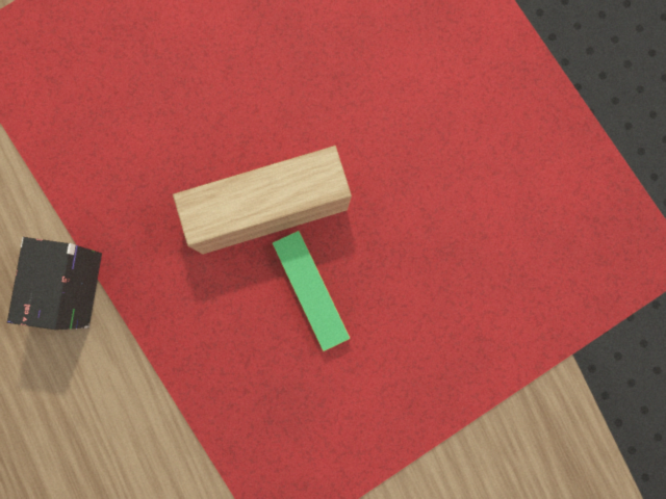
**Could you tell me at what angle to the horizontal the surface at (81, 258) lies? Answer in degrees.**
about 90°

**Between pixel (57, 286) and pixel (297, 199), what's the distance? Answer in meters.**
about 0.163 m

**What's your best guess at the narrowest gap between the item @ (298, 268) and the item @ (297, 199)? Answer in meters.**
about 0.006 m

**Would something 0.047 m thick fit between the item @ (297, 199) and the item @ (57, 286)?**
yes

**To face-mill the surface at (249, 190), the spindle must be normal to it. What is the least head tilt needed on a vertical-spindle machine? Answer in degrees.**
about 0°

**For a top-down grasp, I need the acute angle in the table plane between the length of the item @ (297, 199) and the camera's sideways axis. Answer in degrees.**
about 17°

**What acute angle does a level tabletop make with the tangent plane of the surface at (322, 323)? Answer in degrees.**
about 0°

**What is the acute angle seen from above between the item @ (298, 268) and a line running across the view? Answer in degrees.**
about 64°

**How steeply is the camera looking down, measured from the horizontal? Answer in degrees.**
about 84°

